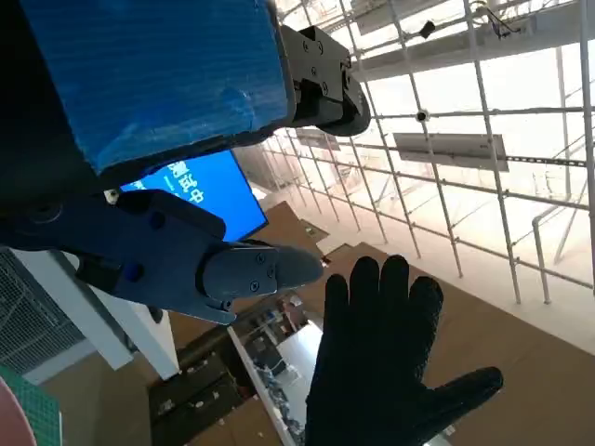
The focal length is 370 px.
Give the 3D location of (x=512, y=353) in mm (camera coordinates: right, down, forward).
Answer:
(1491, 884, 2490)

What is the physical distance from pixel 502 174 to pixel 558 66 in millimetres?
913

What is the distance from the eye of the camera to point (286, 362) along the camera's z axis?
10.550ft

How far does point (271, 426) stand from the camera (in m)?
2.58

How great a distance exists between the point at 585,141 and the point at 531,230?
0.89 metres

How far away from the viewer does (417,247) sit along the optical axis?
3997 mm

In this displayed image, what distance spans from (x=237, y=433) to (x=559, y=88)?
307.8 cm

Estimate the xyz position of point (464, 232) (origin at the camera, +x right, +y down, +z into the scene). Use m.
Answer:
(1.624, 0.071, 3.511)

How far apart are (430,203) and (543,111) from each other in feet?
5.08

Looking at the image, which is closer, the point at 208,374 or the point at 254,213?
the point at 254,213

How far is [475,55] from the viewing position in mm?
2313

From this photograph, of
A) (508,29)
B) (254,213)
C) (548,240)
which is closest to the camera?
(254,213)

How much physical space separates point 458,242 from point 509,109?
1.49m

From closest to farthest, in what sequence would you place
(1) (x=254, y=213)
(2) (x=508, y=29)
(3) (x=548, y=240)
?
(1) (x=254, y=213)
(2) (x=508, y=29)
(3) (x=548, y=240)

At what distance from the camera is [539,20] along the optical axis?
1914 mm

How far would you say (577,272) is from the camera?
2767mm

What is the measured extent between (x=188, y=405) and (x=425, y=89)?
3.20 meters

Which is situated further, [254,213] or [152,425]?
[152,425]

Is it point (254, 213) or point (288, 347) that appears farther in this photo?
point (288, 347)

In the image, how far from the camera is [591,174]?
2277 millimetres

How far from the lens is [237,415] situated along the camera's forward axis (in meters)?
2.70

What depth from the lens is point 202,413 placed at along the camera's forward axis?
2.82 meters

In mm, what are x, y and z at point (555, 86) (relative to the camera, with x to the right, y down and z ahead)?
(1559, -834, 2172)
